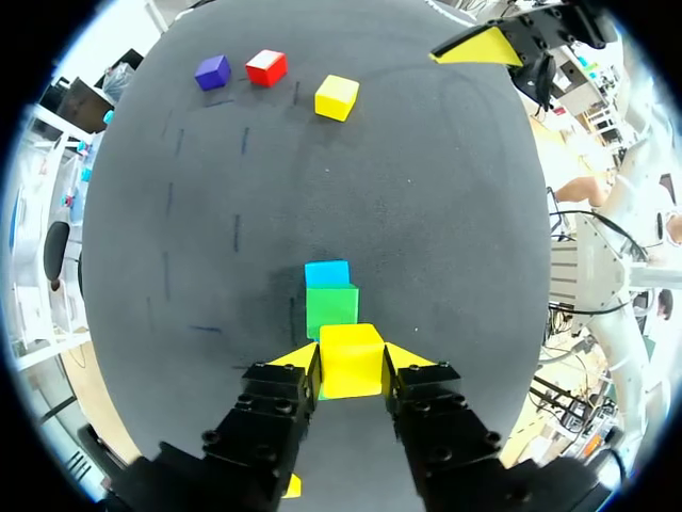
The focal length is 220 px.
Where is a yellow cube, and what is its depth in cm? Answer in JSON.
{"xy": [337, 93], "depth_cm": 15.1}
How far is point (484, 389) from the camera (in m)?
0.209
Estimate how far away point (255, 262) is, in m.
0.177
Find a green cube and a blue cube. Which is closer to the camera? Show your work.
Green cube: at (330, 306), depth ~ 12.6 cm
Blue cube: at (321, 272), depth ~ 15.4 cm
Comparison: 12.6 < 15.4
Closer: green cube
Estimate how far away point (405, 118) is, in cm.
19.2
